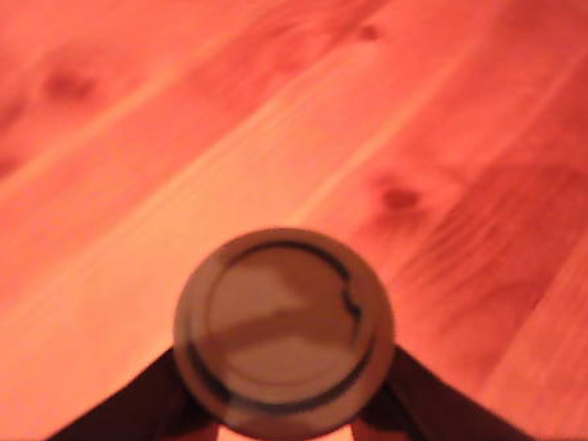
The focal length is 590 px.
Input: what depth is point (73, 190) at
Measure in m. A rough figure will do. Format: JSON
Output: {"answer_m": 0.23}
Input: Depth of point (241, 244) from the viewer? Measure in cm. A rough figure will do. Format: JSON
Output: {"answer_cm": 10}
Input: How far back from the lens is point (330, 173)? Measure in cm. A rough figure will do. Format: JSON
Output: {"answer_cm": 25}
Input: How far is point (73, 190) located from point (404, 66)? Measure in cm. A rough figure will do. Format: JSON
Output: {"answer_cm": 17}
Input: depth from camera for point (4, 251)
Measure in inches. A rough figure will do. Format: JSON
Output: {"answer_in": 8}
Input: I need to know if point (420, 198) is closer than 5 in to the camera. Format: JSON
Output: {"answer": false}
